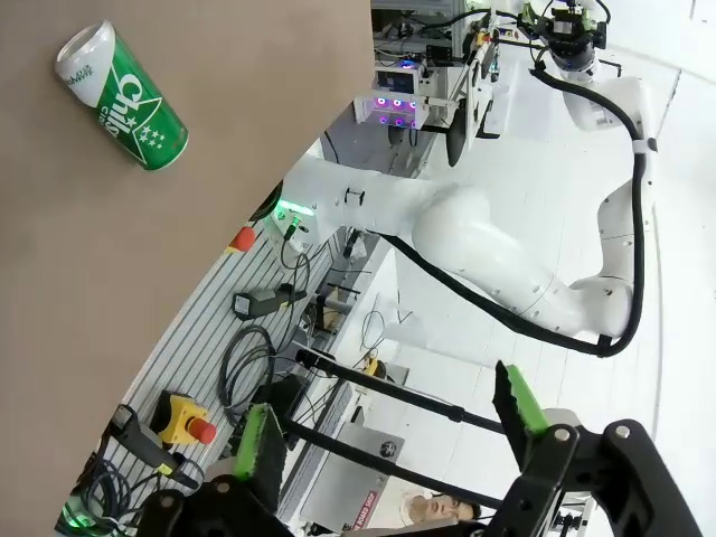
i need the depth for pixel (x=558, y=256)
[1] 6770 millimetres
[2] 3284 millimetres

2

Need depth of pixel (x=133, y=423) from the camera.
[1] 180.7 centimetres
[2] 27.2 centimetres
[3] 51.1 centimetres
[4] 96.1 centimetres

3

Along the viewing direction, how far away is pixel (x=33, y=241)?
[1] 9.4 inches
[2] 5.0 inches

1

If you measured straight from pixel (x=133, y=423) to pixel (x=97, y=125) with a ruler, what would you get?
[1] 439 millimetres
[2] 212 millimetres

1

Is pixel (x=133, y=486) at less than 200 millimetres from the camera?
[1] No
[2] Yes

1

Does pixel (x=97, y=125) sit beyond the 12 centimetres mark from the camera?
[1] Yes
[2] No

1

